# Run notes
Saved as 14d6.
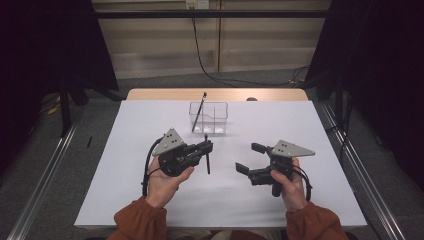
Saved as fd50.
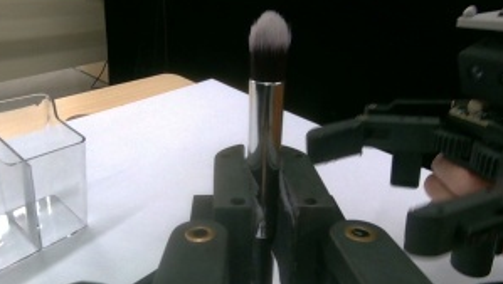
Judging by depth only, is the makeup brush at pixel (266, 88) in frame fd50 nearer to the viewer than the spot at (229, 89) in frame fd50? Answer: yes
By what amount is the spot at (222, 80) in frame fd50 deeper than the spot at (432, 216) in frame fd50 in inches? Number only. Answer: 47
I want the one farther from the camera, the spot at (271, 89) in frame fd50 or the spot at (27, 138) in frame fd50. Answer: spot at (27, 138) in frame fd50
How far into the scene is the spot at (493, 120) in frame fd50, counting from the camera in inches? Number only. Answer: 8
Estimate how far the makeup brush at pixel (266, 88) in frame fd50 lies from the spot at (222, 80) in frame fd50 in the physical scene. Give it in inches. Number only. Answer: 50
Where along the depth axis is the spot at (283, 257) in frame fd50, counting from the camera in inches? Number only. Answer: 3
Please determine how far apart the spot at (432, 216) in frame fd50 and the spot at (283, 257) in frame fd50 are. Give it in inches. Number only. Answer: 3
